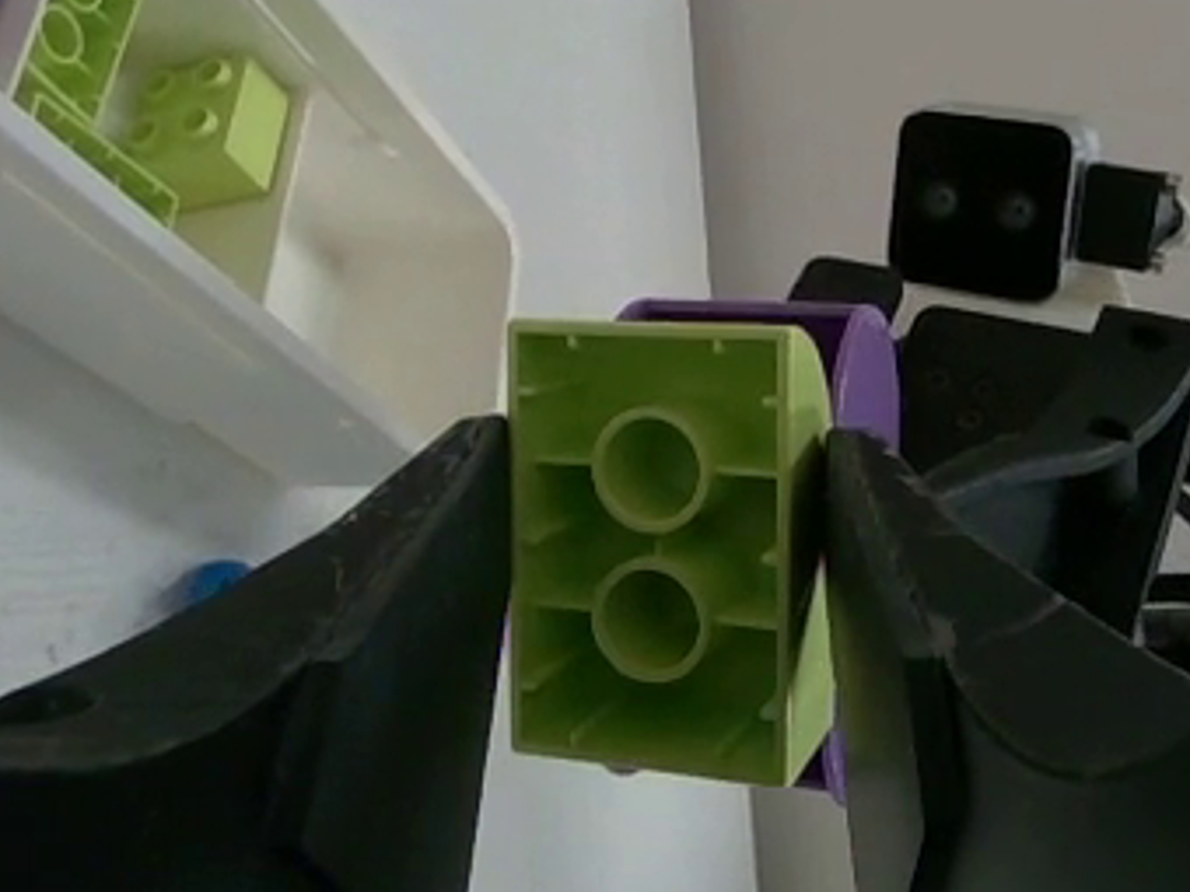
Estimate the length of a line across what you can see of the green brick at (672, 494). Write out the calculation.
Real span ~ 4.6 cm
Endpoints: (672, 327), (672, 771)
Span in the image = 771 - 327 = 444 px
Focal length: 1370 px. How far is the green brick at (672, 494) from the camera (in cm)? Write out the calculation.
Depth = focal length * real span / span in the image = 1370 * 4.6 / 444 = 14.2 cm
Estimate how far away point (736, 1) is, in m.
0.934
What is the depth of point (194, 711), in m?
0.073
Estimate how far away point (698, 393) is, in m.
0.141
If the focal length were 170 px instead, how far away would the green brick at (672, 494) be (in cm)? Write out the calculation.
Depth = focal length * real span / span in the image = 170 * 4.6 / 444 = 1.8 cm
